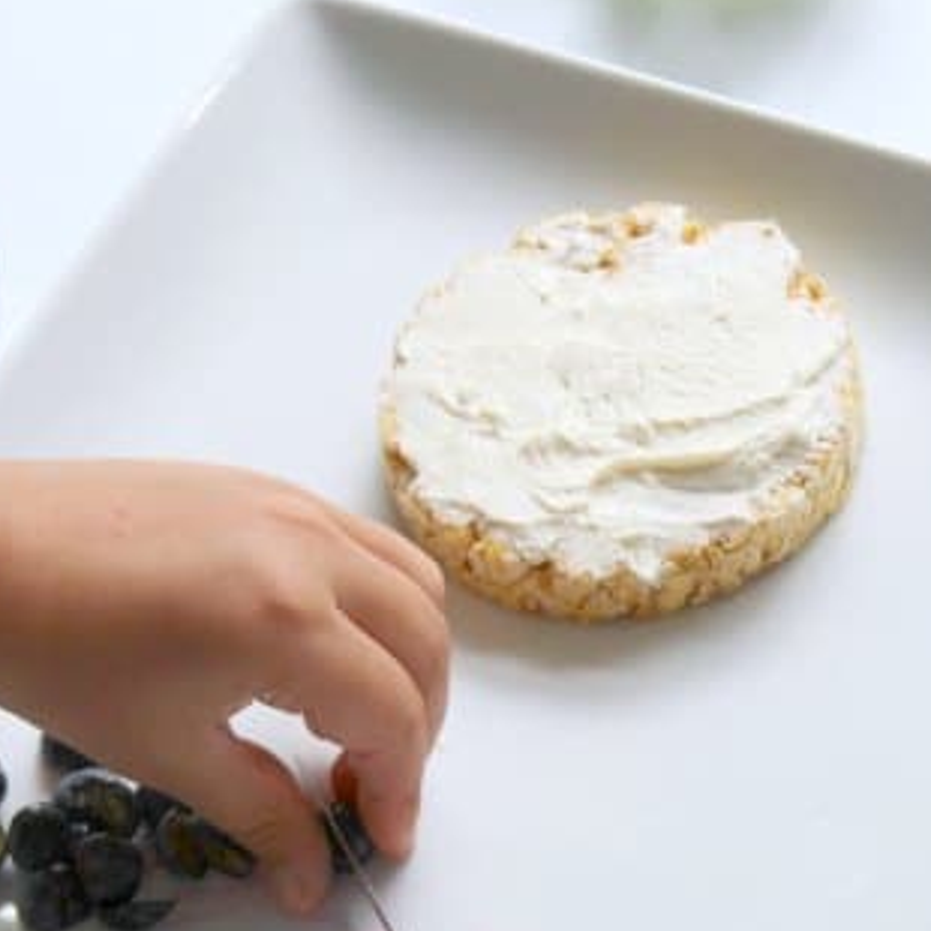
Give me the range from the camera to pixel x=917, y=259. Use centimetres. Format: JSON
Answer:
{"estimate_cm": 62.8}
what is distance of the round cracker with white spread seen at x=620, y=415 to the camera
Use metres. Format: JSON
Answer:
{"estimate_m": 0.600}
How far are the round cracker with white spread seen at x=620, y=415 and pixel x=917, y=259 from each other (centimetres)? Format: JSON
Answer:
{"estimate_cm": 7.6}
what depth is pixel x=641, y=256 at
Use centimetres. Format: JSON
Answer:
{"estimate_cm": 62.5}
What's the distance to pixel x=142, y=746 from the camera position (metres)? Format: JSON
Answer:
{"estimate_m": 0.539}
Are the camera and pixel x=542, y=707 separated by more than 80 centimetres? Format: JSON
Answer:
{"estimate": false}
